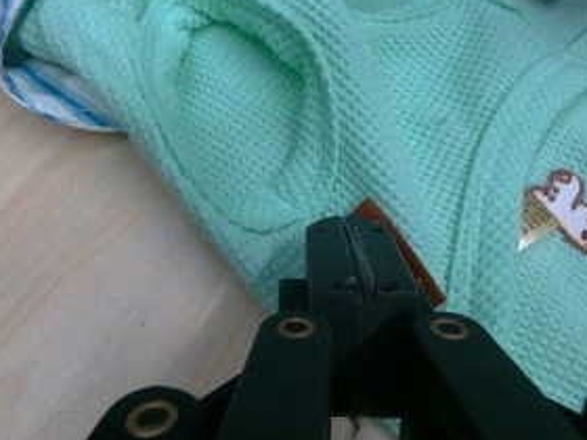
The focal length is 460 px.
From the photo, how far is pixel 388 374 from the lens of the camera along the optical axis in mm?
76

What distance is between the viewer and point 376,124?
111 mm

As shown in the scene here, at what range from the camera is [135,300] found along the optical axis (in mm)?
116

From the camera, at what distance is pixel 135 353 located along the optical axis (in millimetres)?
112

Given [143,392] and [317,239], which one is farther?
[317,239]

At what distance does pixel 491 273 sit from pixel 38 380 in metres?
0.12

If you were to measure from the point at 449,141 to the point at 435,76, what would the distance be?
21 millimetres

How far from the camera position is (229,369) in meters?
0.11

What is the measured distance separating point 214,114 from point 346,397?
7.3 cm

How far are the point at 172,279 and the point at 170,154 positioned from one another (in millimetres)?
35

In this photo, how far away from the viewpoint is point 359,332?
76 mm

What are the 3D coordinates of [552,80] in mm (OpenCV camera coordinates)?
(83, -45, 143)

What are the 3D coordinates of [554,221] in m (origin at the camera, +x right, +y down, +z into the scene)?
(0.075, 0.000, 0.128)

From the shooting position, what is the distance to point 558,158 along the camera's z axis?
0.444 ft

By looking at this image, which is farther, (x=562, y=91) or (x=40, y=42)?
(x=562, y=91)

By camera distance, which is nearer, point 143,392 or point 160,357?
point 143,392

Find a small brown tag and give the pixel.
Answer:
[426, 286]

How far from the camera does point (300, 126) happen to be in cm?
11.4
